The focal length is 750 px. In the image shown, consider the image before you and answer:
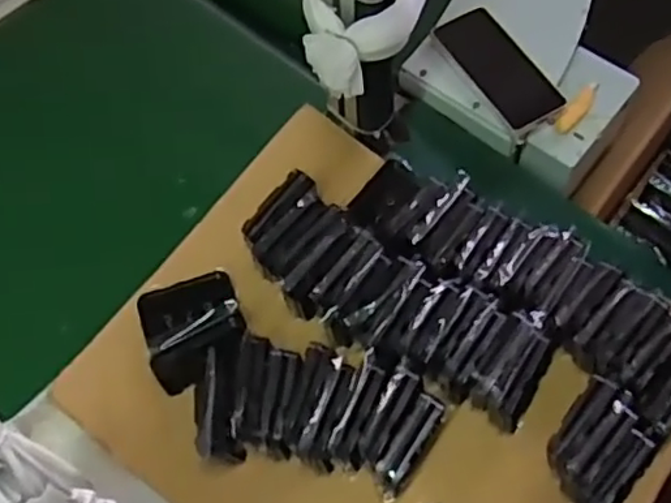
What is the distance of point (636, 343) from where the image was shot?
63.8 centimetres

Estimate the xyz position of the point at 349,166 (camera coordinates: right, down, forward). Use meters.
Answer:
(0.016, -0.089, 0.778)

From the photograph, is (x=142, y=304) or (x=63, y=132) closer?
(x=142, y=304)

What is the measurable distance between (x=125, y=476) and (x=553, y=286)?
1.347ft

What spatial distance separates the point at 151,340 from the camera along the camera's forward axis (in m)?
0.697

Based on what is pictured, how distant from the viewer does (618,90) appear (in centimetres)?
81.8

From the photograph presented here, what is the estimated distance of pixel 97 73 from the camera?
99.9 cm

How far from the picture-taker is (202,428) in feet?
2.069

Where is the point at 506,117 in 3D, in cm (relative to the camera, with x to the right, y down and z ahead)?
(18.4, -14.4, 79.0)

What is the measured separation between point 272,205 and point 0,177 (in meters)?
0.455

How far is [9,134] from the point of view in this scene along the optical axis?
38.50 inches

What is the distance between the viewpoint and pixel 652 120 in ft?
2.981

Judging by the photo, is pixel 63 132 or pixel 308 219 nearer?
pixel 308 219

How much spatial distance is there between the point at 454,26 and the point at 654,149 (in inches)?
13.36

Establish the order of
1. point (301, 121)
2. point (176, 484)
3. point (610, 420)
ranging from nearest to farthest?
1. point (610, 420)
2. point (176, 484)
3. point (301, 121)

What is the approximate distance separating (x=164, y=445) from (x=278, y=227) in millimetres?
215

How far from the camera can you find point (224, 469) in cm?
67.9

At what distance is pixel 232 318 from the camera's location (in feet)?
2.222

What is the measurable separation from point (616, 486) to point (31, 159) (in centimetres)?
79.2

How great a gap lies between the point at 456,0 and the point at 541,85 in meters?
0.158

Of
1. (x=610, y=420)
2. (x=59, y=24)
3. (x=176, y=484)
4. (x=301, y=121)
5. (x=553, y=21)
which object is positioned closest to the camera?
(x=610, y=420)

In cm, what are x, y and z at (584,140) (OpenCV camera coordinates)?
(27.5, -12.3, 80.4)

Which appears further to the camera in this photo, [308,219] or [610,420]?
[308,219]
